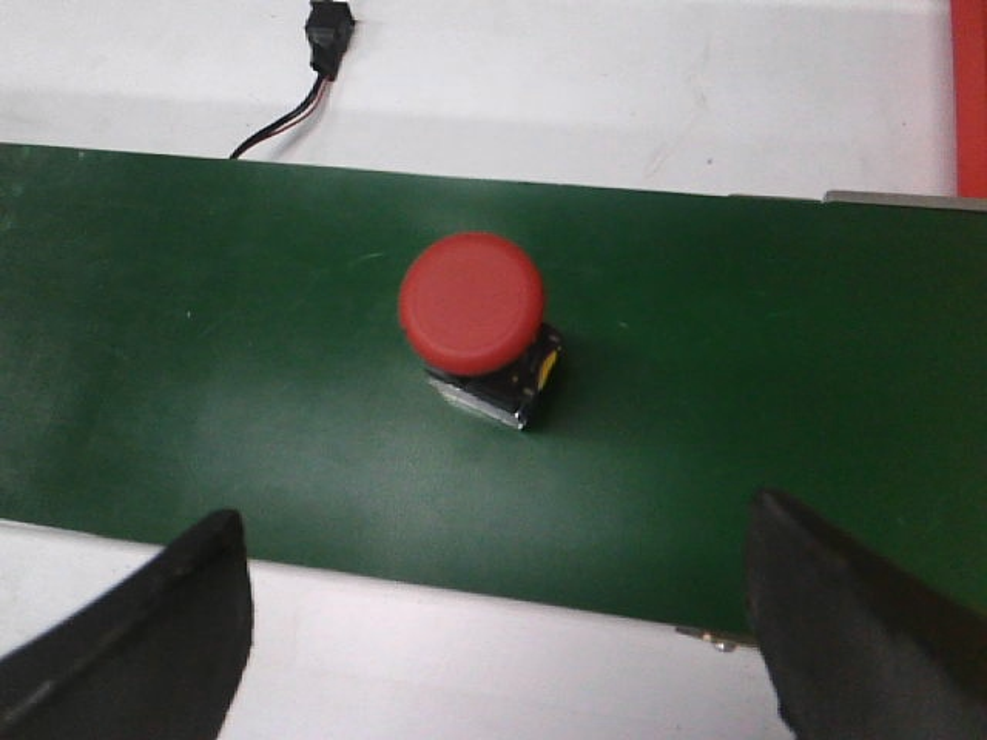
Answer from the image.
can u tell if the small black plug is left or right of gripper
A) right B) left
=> B
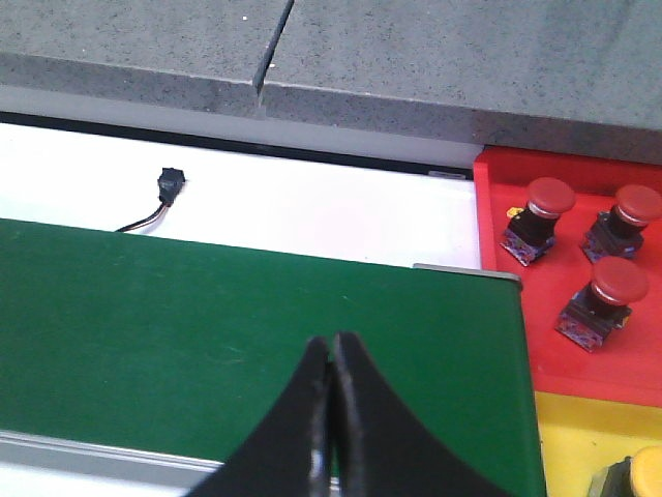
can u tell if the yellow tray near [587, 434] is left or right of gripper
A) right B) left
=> A
